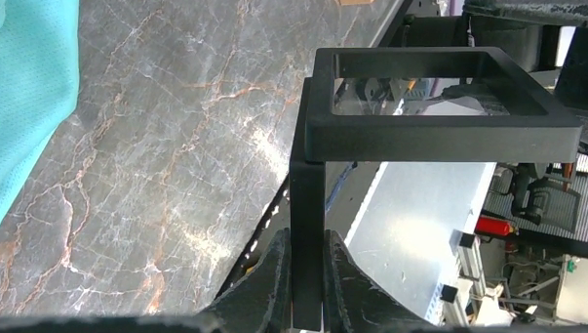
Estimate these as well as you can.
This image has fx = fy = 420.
What's the depth to point (425, 223)? Give it in inches. Just the number.
=> 24.3
Quick one: depth of point (537, 6)? Give it in inches. Just the number.
=> 5.3
Relative to the camera, is point (556, 211) farther off than point (173, 95)?
=> Yes.
